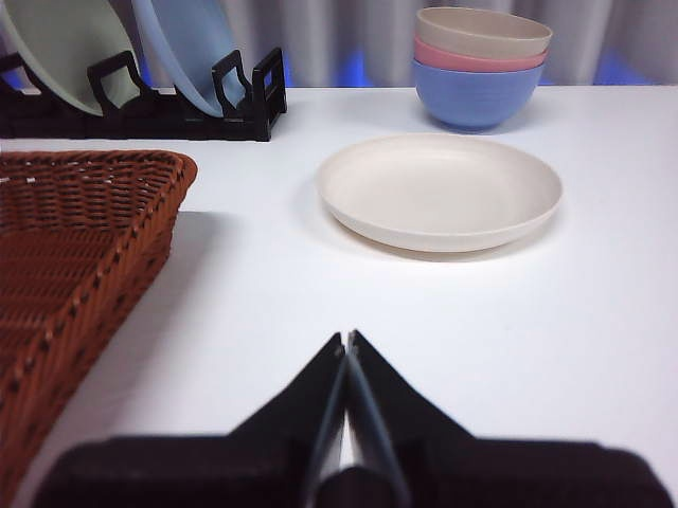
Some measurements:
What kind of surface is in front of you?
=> It is a smooth, plain white surface, like a tabletop.
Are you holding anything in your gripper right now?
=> No, the gripper's fingers are closed with nothing between them.
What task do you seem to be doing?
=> I seem to be sorting or putting away dishes, perhaps moving a plate to the rack.
State whether the basket near (73, 233) appears left or right of the gripper.
=> Left.
Relative to where the hand is now, is the cream plate near (439, 191) left or right?
=> Right.
